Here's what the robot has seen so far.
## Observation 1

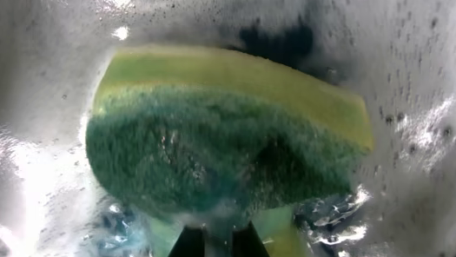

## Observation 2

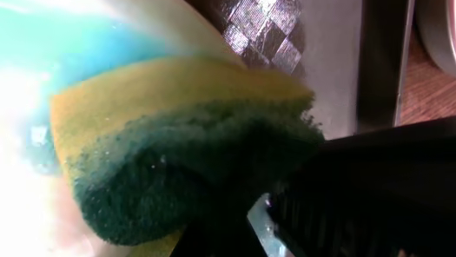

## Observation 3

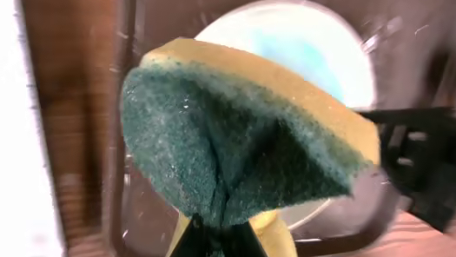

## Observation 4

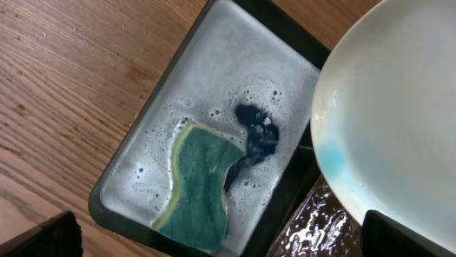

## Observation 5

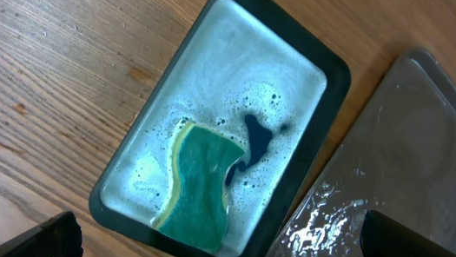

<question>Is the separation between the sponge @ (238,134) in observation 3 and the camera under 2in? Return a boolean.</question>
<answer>false</answer>
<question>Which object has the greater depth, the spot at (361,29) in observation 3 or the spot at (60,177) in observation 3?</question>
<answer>the spot at (361,29) in observation 3</answer>
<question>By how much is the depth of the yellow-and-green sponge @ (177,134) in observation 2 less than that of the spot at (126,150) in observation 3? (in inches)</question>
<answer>4.6in</answer>
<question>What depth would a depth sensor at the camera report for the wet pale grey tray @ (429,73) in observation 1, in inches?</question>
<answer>3.6in</answer>
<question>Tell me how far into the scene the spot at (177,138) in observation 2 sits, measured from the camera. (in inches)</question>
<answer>3.3in</answer>
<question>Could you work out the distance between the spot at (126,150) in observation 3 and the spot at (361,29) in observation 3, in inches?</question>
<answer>8.3in</answer>
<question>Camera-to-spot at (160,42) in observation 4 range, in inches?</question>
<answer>11.5in</answer>
